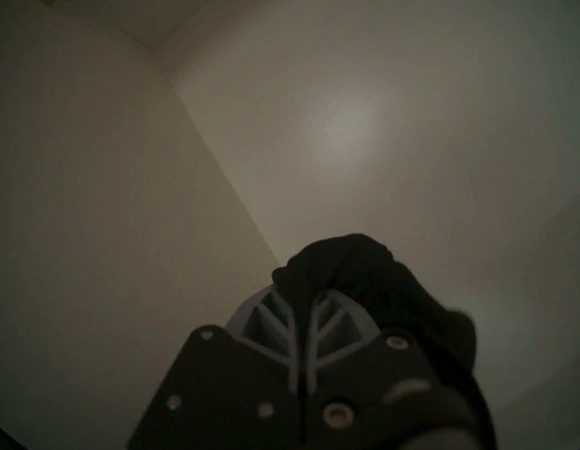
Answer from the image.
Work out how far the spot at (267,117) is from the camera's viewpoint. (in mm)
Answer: 433 millimetres.
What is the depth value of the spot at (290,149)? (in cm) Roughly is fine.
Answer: 43 centimetres.
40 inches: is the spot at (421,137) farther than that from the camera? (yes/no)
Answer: No.
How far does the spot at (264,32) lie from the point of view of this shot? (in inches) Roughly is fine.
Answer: 17 inches.
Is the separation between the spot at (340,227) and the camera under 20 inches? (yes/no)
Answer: Yes.
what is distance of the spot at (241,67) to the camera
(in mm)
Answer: 436 millimetres.
